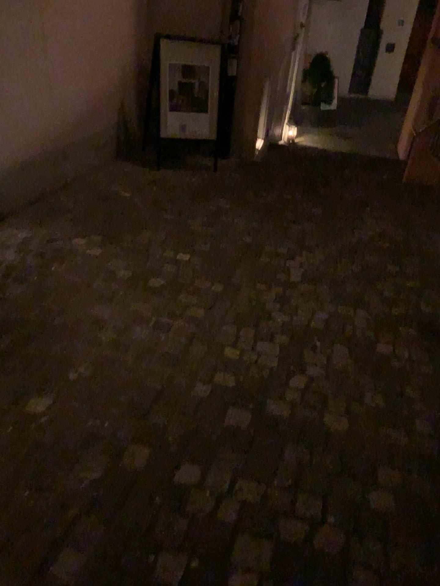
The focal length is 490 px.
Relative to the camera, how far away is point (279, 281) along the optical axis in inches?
114

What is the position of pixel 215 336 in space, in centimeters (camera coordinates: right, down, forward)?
(-2, 24, 233)

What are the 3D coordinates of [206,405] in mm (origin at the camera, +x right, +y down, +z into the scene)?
(-50, 463, 1901)

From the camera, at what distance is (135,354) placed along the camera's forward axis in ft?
7.04

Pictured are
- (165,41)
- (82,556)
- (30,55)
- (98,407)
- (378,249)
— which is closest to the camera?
(82,556)

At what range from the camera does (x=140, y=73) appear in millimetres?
4730

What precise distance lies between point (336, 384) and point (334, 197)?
2775 millimetres

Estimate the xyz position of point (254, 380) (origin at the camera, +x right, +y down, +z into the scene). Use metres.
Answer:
(0.15, 0.39, 2.06)

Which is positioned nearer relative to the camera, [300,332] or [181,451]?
[181,451]

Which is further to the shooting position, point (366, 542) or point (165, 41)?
point (165, 41)

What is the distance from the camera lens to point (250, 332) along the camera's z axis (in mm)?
2383

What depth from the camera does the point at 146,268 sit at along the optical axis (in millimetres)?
2865

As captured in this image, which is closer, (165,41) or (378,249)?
(378,249)

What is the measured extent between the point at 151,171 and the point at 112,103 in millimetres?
690

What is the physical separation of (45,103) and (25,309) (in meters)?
1.75

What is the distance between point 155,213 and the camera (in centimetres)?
363

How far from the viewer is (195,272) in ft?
9.48

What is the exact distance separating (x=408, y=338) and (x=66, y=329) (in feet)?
5.44

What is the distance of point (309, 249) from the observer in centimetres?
335

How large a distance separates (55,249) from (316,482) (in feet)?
6.70

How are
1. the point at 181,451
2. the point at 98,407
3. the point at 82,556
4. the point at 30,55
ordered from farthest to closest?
the point at 30,55 → the point at 98,407 → the point at 181,451 → the point at 82,556

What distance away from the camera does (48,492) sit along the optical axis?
1482mm

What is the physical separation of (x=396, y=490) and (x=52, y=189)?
10.2 ft
